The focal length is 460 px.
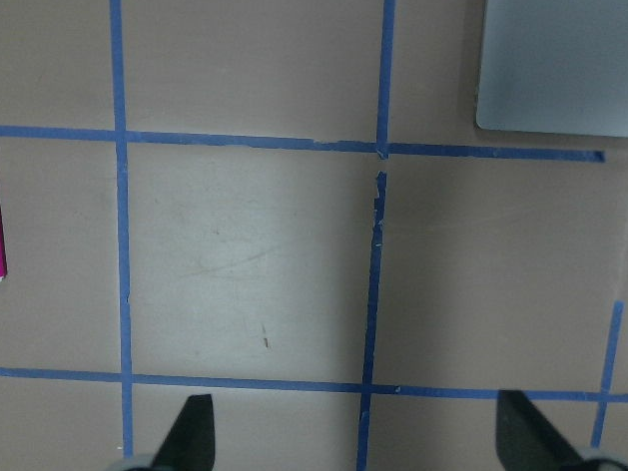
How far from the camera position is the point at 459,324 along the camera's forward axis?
45.8 cm

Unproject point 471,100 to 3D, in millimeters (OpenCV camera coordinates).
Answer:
(143, -123, 419)

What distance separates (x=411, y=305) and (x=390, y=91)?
0.672 ft

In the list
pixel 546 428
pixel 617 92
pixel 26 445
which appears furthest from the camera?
pixel 26 445

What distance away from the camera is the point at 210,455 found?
0.460 feet

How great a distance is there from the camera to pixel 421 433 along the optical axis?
0.479 meters

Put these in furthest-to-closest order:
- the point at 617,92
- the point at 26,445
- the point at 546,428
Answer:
the point at 26,445, the point at 617,92, the point at 546,428

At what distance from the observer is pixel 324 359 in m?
0.465

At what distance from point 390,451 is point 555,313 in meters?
0.219

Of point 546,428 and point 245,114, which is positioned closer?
point 546,428

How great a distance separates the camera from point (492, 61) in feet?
1.332

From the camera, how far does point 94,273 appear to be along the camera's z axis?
0.451 meters

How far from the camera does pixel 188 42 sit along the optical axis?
1.352 ft

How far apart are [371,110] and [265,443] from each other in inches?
13.88

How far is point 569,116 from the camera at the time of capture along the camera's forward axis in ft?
1.356

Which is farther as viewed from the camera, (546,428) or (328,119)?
(328,119)

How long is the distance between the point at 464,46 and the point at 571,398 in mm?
365

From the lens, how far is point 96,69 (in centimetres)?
41.6

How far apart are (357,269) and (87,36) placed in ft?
1.064

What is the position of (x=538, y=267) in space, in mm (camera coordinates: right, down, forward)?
(217, 31, 446)

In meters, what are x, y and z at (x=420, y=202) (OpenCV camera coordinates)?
(0.101, -0.032, 0.436)

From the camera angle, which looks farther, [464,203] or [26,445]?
[26,445]

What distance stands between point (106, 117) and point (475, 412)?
18.19 inches
